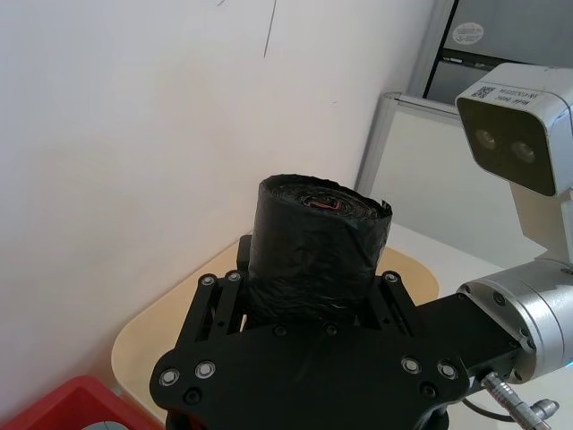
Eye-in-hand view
Give the depth of pixel (363, 238) relative to the camera. Give it in inches. Tell me briefly.
About 5.2 inches from the camera.
Give the depth of pixel (333, 19) relative to the camera. Give it in inches. Tell me briefly.
About 18.6 inches from the camera.
Give the depth of pixel (502, 229) relative to the camera. Give it in inches. Tell me briefly.
About 30.1 inches from the camera.
